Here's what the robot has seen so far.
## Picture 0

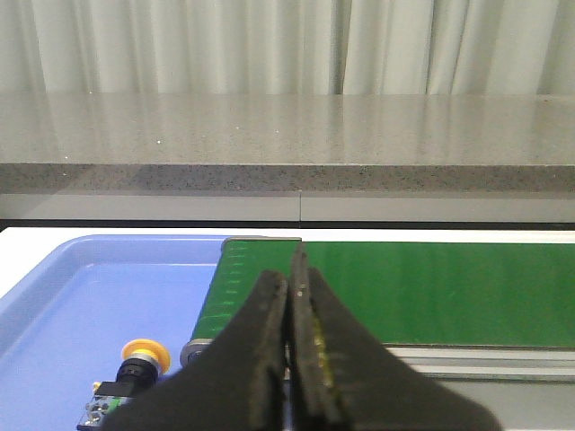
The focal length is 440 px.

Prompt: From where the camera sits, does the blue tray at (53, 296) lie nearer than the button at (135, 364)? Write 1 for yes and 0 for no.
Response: 0

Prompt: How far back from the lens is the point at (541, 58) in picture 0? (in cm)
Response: Close to 102.2 centimetres.

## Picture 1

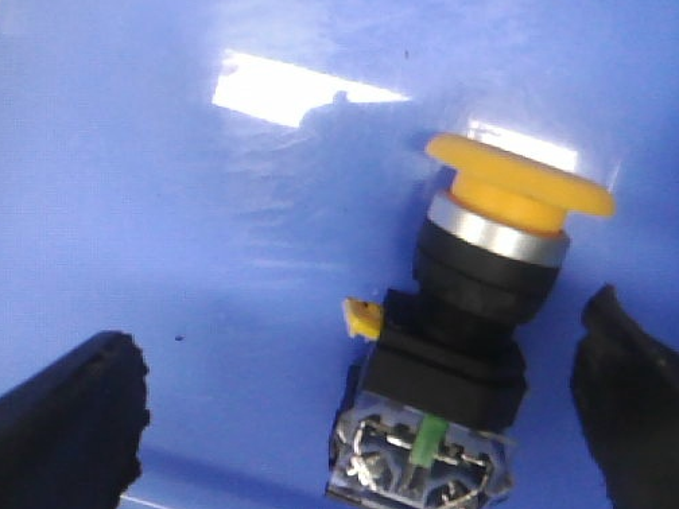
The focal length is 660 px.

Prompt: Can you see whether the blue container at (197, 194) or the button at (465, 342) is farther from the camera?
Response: The blue container, it's more distant.

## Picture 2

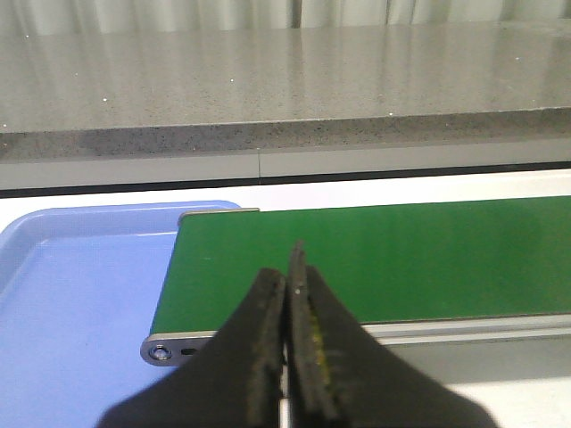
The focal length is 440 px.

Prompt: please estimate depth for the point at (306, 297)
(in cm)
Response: The depth is 9.3 centimetres.

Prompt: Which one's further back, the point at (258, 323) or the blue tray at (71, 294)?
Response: The farther one is the blue tray at (71, 294).

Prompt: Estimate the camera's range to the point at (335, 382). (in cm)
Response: Around 6.2 centimetres.

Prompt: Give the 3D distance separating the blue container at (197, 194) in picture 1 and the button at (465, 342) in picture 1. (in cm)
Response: I get 7.3 centimetres.

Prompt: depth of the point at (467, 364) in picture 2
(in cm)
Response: I'd estimate 36.3 centimetres.

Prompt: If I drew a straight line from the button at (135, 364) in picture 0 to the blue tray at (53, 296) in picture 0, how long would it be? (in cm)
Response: The distance is about 17.3 centimetres.

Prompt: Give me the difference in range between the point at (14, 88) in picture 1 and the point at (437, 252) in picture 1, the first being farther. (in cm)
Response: Estimated 2.6 centimetres.

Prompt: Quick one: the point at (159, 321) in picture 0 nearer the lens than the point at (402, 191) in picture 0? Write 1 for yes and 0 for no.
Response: 1

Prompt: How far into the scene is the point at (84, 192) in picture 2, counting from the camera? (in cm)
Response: Maybe 59.2 centimetres.

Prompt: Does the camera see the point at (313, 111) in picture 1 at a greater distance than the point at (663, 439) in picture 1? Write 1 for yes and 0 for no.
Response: 1

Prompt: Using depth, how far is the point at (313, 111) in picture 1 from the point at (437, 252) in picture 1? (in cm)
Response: I'd say 4.7 centimetres.

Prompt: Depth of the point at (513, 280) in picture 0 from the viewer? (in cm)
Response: Close to 37.1 centimetres.

